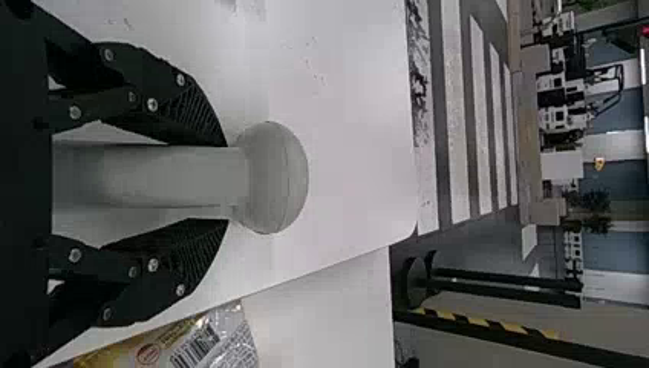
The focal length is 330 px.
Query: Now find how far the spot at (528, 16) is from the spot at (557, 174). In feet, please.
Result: 11.1 ft
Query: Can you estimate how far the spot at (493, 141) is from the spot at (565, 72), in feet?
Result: 18.0 ft
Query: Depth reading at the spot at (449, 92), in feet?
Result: 9.8 ft
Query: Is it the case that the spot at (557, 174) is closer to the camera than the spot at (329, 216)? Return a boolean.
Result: False
